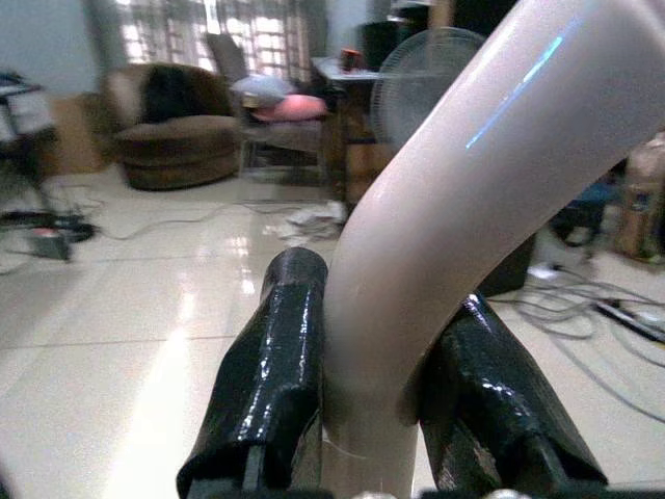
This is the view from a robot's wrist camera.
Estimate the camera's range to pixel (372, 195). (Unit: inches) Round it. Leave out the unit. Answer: 3
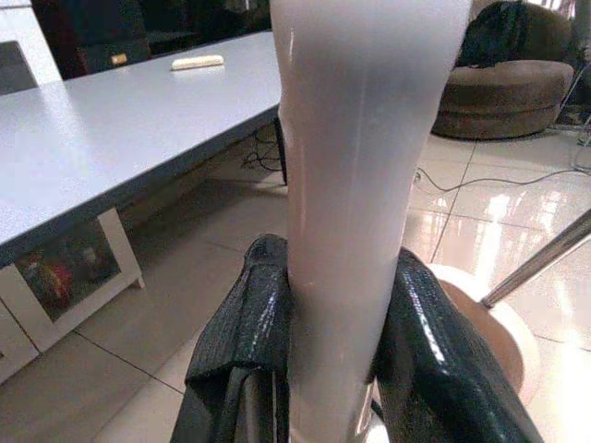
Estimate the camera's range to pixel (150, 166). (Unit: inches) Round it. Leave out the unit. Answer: 15
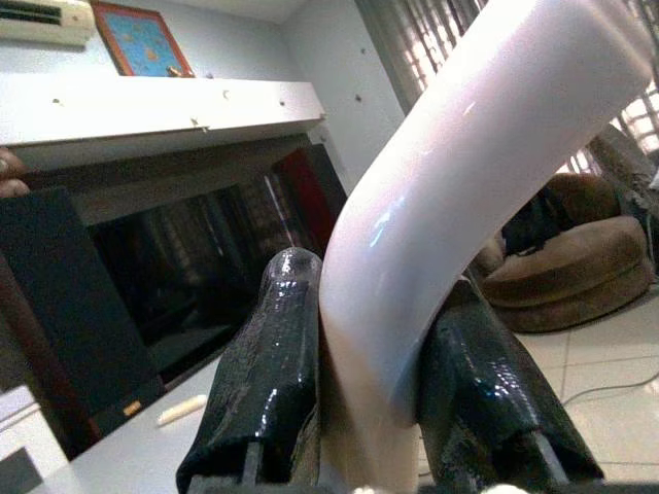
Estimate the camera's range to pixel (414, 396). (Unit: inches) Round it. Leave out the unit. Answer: 3
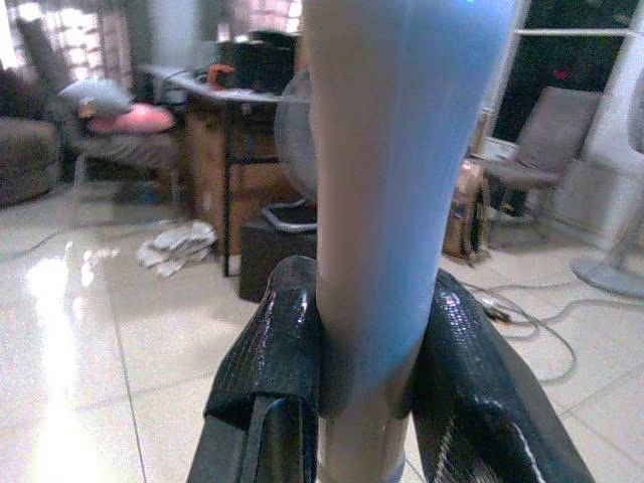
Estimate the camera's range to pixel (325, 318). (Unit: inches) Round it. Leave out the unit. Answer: 3
